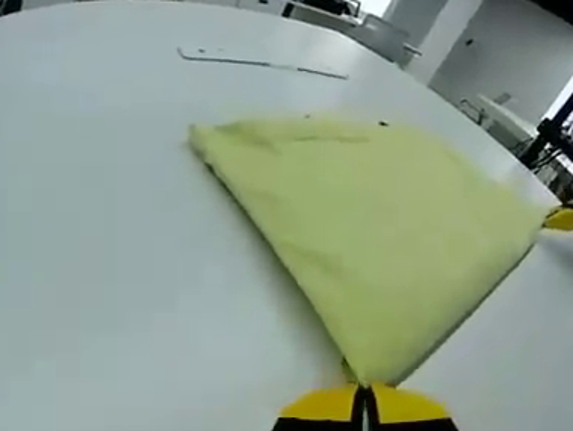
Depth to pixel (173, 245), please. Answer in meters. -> 0.154
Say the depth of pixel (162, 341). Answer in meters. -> 0.117
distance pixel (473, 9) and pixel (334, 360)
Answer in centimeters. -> 493.4
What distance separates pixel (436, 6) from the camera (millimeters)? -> 3133
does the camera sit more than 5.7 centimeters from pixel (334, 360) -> Yes.
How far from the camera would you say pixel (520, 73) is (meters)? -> 3.346
